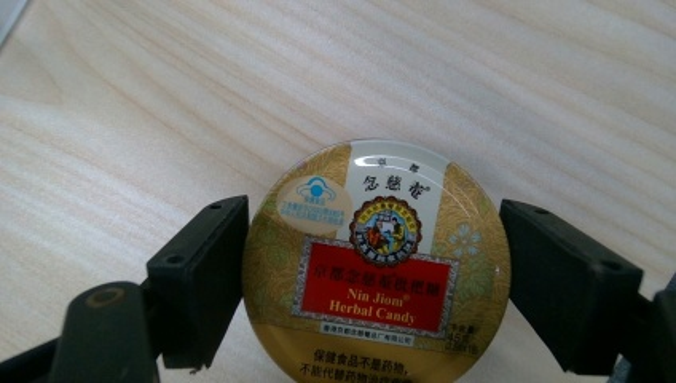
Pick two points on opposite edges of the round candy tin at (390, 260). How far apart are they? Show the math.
Actual size ~ 6.1 cm
Edges: (244, 260), (509, 260)
Size in the image = 509 - 244 = 265 px
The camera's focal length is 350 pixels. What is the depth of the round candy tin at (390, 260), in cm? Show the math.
Distance = focal length * actual size / size in the image = 350 * 6.1 / 265 = 8.1 cm
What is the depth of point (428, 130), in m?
0.12
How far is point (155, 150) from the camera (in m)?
0.12
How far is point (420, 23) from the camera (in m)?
0.12
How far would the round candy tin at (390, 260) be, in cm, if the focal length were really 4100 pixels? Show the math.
Distance = focal length * actual size / size in the image = 4100 * 6.1 / 265 = 94.4 cm
